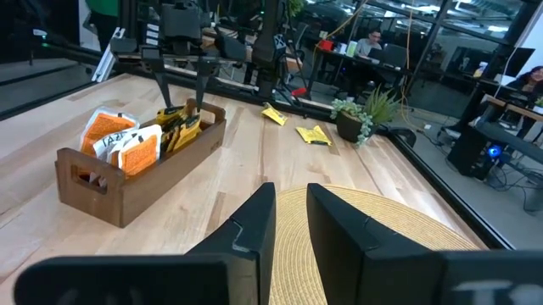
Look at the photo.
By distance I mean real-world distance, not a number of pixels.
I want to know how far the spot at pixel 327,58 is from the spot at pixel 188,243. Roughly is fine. Measured in 3D, the distance from the spot at pixel 327,58 to the spot at pixel 188,243 is 405 centimetres.
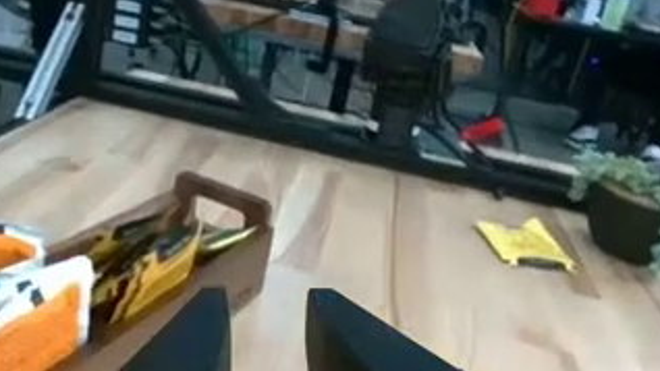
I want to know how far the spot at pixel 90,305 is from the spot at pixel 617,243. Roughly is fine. Measured in 3D, the distance from the spot at pixel 90,305 to the spot at pixel 617,243 is 50 centimetres.
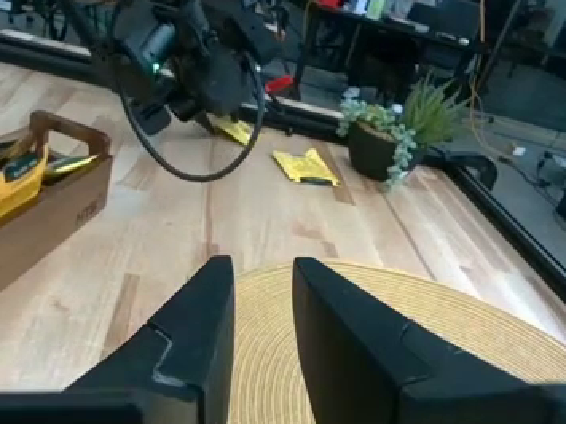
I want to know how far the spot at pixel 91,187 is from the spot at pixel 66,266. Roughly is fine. Measured in 3D, the distance from the spot at pixel 91,187 to the spot at pixel 66,266 is 7 centimetres.
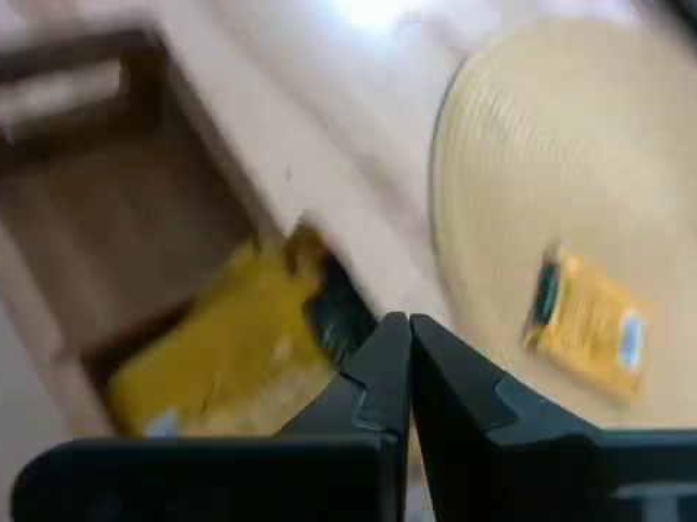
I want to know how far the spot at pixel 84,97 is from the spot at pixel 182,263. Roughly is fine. Measured in 3D, the distance from the spot at pixel 84,97 to the spot at pixel 182,263 is 8 centimetres.
